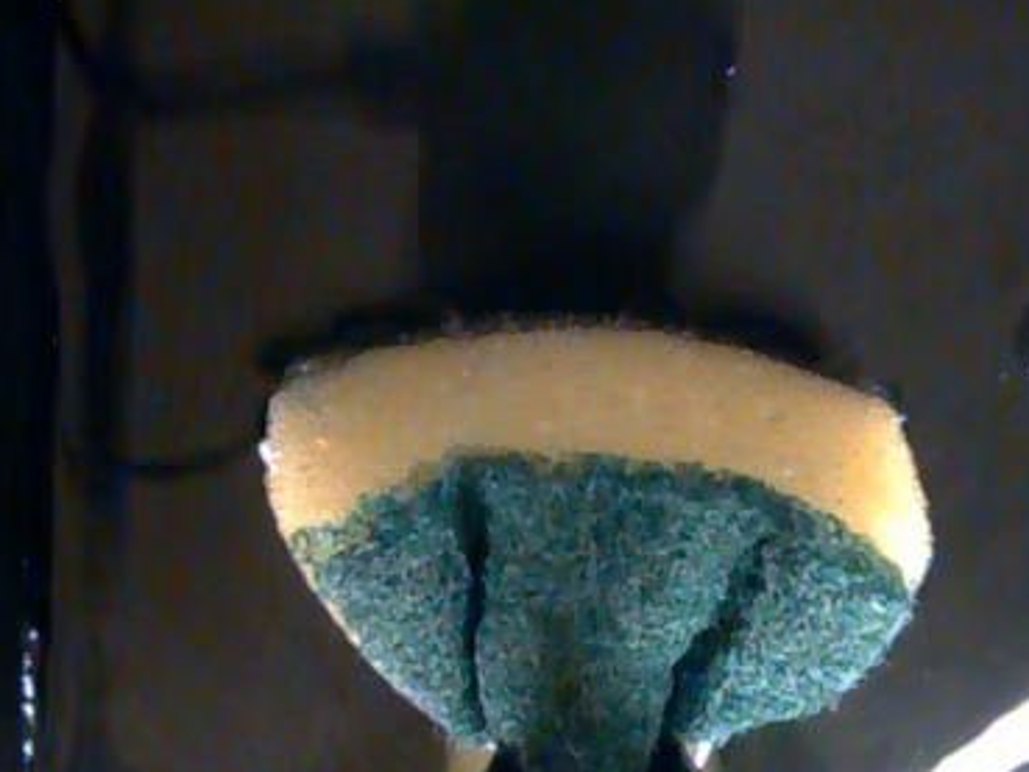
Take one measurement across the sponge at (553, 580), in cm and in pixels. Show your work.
Physical size ≈ 5.5 cm
Endpoints: (400, 691), (831, 383)
Apparent size = √((831 − 400)² + (691 − 383)²) = 530 px
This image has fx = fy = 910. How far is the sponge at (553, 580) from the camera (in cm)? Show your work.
Depth = focal length × physical size ÷ apparent size = 910 × 5.5 ÷ 530 = 9.4 cm
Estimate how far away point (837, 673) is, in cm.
9.9
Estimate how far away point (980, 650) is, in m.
0.104
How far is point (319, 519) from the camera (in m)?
0.090
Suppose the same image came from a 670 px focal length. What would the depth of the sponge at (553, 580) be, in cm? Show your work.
Depth = focal length × physical size ÷ apparent size = 670 × 5.5 ÷ 530 = 7.0 cm
